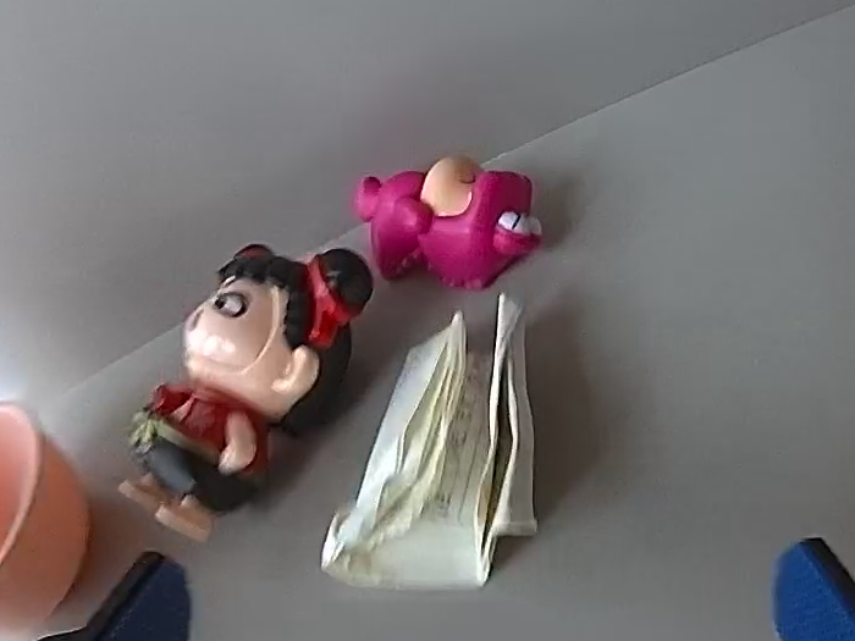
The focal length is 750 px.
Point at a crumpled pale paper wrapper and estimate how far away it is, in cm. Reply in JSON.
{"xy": [441, 490], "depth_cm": 18.0}
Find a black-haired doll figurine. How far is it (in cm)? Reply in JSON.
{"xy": [246, 393], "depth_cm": 20.6}
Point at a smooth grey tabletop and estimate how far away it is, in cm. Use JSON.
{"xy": [722, 381], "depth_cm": 19.9}
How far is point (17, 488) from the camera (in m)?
0.244
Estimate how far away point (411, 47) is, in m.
0.253
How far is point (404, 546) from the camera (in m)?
0.181
